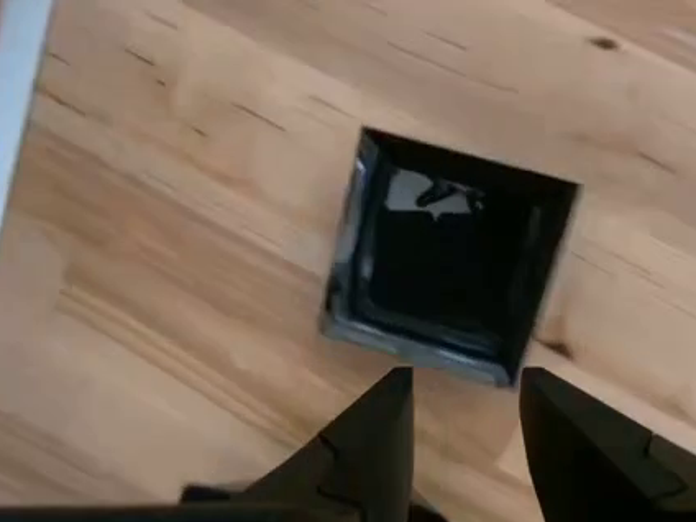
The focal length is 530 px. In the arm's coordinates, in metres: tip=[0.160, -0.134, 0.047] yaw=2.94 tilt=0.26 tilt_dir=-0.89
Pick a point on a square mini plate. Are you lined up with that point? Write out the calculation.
Square mini plate: pixel (452, 260)
Going straight down, the gripper lands at: (495, 321)
Offset right in the picture ≈ -0.014 m
Offset up in the picture ≈ 0.020 m
Picture right, in the arm's axes = (cos(yaw), sin(yaw)) = (cos(2.94), sin(2.94)) = (-0.980, 0.200)
Picture up, in the arm's axes = (-sin(yaw), cos(yaw)) = (-0.200, -0.980)
Move = offset right · picture right + offset up · picture up = -0.014 · (-0.980, 0.200) + 0.020 · (-0.200, -0.980) = (0.010, -0.022) m
New position = tip + move = (0.160, -0.134) + (0.010, -0.022) = (0.170, -0.156) m
Length of the move = √(0.010² + (-0.022)²) = 0.024 m
Lined up (within 0.02 m)? 0.024 ≥ 0.02, so no
